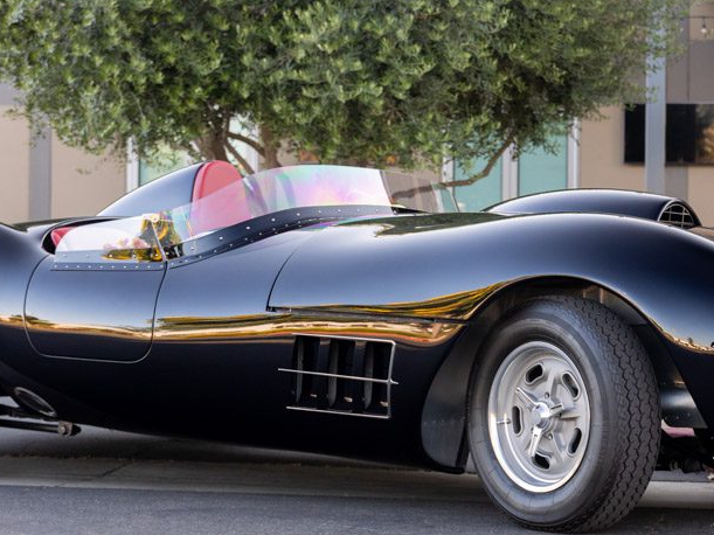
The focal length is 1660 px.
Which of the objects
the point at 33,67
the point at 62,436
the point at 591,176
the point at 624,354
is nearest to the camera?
the point at 624,354

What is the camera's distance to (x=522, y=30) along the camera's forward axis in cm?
1354

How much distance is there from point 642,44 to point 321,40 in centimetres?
391

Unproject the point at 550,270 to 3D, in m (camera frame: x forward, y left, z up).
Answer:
(4.79, -0.56, -0.01)

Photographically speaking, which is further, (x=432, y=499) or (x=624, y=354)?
(x=432, y=499)

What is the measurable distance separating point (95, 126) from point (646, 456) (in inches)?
355

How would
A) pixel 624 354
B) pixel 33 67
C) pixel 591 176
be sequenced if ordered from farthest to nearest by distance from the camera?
pixel 591 176
pixel 33 67
pixel 624 354

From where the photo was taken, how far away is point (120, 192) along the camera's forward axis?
1968 centimetres

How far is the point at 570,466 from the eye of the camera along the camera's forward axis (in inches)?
190

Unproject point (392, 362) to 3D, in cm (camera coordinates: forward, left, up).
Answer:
(506, -11, -29)

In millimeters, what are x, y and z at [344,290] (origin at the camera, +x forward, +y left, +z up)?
(5191, 40, -71)

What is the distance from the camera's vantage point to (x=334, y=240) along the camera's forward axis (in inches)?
214

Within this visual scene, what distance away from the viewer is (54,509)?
18.1 ft

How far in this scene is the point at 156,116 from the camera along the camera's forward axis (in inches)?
522

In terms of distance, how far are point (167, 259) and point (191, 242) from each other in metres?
0.10

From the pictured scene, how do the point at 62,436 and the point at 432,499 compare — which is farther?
the point at 62,436

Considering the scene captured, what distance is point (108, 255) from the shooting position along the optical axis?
5860mm

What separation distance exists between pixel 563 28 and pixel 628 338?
30.7 feet

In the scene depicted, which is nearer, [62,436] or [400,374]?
[400,374]

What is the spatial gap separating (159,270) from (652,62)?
11.3 metres

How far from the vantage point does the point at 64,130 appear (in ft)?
46.4

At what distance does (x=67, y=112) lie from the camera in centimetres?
1376

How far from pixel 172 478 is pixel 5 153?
1444 centimetres
